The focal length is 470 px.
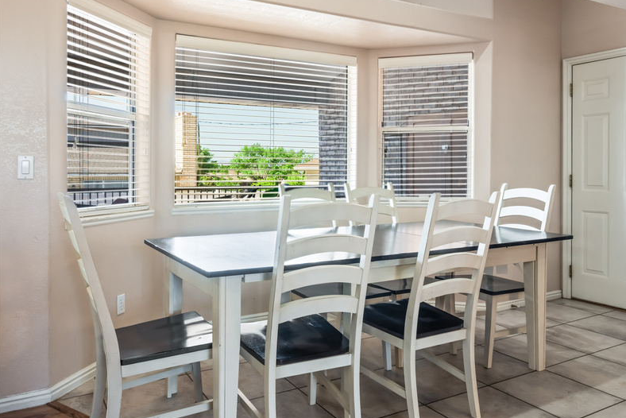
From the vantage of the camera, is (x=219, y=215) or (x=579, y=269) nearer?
(x=219, y=215)

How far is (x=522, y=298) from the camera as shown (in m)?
4.06

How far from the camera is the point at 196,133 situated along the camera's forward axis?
3.37 meters

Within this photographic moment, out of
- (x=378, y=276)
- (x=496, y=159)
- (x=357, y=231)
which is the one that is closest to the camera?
(x=378, y=276)

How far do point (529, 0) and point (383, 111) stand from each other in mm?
1590

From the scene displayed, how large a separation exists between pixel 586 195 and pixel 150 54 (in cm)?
379

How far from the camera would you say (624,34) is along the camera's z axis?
384 centimetres

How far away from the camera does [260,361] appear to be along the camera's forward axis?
182 cm

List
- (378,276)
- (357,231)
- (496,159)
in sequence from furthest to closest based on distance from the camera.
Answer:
(496,159) > (357,231) > (378,276)

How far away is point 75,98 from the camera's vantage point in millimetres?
2542

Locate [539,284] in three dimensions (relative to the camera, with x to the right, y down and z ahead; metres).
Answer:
(1.32, 0.44, 2.79)

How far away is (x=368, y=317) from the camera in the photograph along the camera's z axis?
230 centimetres

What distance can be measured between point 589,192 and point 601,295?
0.89 metres

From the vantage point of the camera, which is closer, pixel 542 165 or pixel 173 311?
pixel 173 311

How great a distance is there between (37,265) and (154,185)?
1.03 meters

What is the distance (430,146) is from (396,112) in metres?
0.42

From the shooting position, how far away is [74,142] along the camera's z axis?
2.58 meters

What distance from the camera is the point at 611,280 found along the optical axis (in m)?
4.09

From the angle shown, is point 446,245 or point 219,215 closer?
point 446,245

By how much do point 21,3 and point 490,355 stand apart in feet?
10.3

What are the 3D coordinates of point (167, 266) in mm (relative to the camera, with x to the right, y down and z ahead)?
(-725, 284, 2329)

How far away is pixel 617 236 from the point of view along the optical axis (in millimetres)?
4018

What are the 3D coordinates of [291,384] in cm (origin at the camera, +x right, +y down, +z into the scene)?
(-12, 95, 261)
